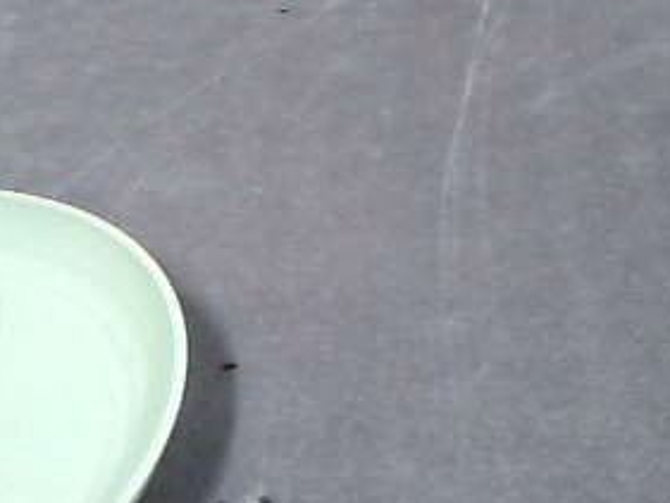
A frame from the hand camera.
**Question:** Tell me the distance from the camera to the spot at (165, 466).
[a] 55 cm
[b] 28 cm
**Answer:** [b]

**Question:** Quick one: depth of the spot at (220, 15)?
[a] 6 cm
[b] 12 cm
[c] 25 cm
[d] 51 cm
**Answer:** [d]

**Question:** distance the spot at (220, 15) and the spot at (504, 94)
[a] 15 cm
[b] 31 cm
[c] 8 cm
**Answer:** [a]

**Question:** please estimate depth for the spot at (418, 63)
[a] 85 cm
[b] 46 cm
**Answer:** [b]

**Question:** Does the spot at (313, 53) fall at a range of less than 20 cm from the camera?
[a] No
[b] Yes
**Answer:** [a]

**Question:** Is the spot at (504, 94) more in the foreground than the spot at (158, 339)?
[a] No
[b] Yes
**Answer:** [a]

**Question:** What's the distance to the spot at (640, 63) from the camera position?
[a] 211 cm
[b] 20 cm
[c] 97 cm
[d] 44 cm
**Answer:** [d]

